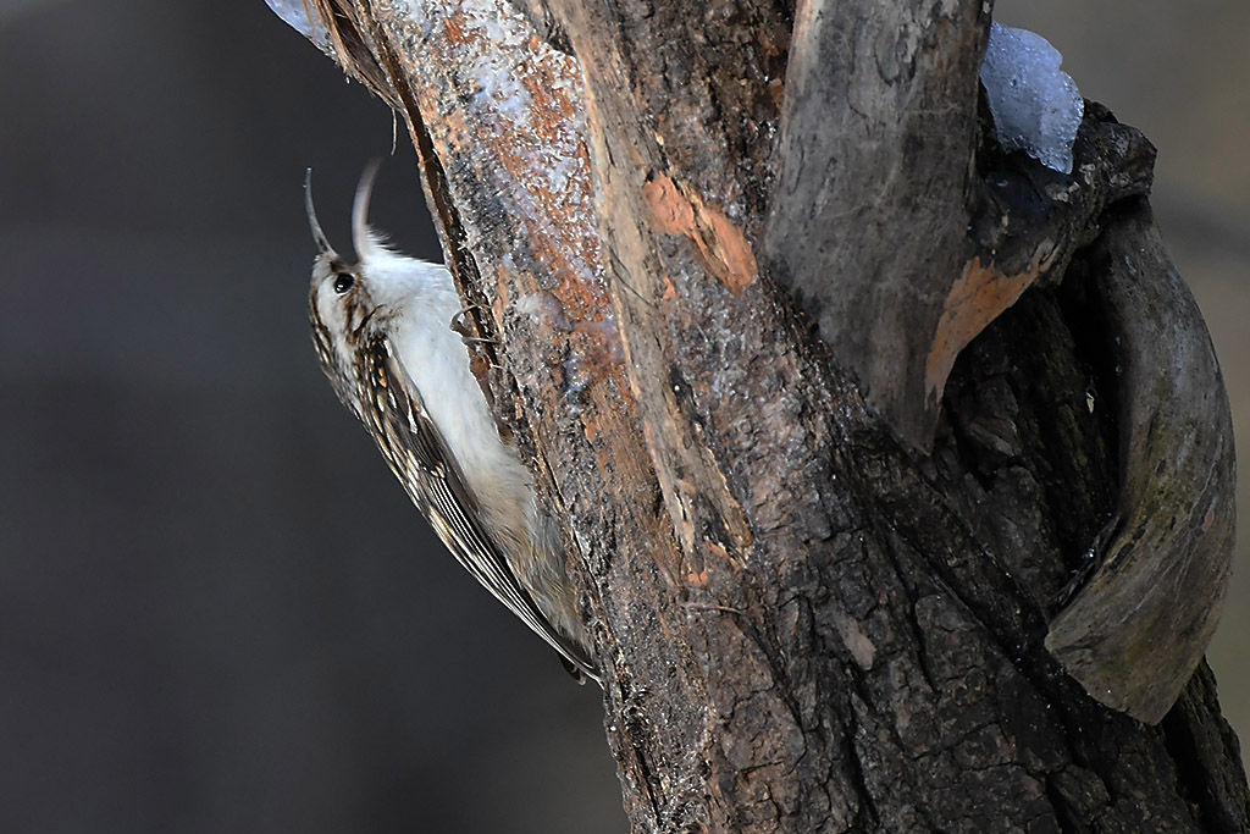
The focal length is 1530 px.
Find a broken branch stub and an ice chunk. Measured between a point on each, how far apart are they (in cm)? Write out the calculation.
Broken branch stub: pixel (1159, 486), depth ≈ 34.7 cm
Ice chunk: pixel (1032, 97), depth ≈ 35.2 cm
Offset in the image plane ≈ 9.4 cm
Depth offset = 35.2 - 34.7 = 0.5 cm
Total distance = sqrt(offset in the image plane^2 + depth offset^2) = sqrt(9.4^2 + 0.5^2) = 9.4 cm
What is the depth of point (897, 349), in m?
0.338
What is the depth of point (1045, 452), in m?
0.353
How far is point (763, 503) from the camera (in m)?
0.348
